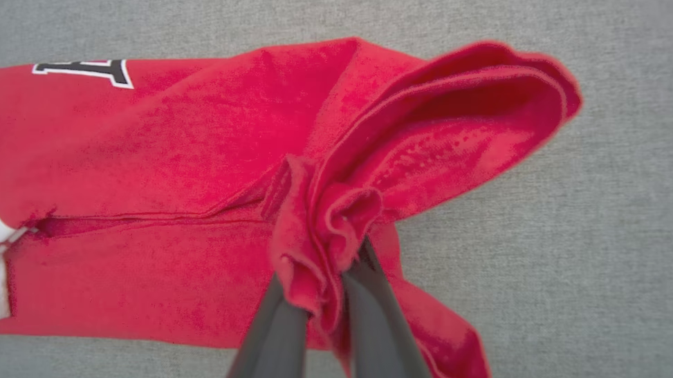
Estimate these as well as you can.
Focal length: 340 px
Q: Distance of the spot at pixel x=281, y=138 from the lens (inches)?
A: about 6.5 in
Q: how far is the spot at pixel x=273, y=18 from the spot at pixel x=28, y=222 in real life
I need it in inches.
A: about 6.8 in
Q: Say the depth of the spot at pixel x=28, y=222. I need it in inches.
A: about 6.6 in
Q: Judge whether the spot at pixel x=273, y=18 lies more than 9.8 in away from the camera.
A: no
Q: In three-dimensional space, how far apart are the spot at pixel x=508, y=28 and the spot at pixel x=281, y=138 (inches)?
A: about 4.7 in
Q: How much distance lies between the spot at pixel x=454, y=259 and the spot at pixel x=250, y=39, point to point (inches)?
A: about 6.0 in
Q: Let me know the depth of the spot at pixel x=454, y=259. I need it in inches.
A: about 6.1 in
